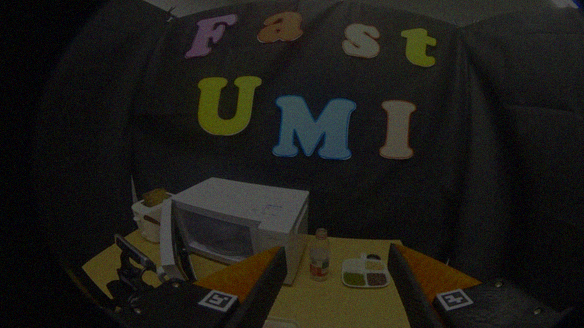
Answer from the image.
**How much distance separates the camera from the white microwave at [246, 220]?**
49.6 centimeters.

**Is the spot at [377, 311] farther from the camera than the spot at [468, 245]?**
No.

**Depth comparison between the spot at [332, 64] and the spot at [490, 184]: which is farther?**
The spot at [332, 64].

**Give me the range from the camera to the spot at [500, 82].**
43.1 centimeters.

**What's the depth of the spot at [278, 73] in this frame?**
82.7 centimeters.

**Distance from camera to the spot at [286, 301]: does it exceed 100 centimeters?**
No.

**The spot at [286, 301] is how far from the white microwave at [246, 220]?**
27.9 centimeters.

